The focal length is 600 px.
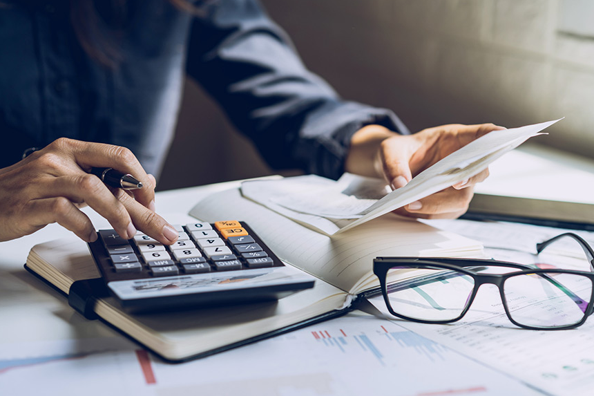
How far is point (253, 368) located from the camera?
0.41 m

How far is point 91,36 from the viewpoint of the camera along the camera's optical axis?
994 millimetres

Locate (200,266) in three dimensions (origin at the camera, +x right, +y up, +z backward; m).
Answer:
(-0.08, -0.05, -0.47)

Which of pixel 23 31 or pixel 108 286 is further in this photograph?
pixel 23 31

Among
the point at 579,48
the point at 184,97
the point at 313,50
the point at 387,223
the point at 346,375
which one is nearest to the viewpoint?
the point at 346,375

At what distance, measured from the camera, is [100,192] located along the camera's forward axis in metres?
0.51

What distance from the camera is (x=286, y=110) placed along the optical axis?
3.51 feet

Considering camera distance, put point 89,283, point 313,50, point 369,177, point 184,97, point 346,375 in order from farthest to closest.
point 184,97 → point 313,50 → point 369,177 → point 89,283 → point 346,375

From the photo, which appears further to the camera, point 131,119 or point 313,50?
point 313,50

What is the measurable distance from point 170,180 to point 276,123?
1157 millimetres

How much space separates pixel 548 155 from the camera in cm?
102

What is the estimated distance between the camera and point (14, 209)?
1.73 feet

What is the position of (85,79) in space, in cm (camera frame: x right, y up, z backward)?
(-37, 21, -105)

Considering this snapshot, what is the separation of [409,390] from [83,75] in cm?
86

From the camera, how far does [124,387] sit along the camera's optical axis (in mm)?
387

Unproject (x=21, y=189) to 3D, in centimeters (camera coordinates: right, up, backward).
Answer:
(-24, 1, -53)

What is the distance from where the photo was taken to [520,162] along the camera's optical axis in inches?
38.9

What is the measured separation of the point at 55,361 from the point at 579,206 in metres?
0.61

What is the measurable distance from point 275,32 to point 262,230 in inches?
26.7

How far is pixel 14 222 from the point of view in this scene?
0.53 metres

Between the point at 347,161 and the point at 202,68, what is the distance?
0.47 metres

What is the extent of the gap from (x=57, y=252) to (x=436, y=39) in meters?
0.95
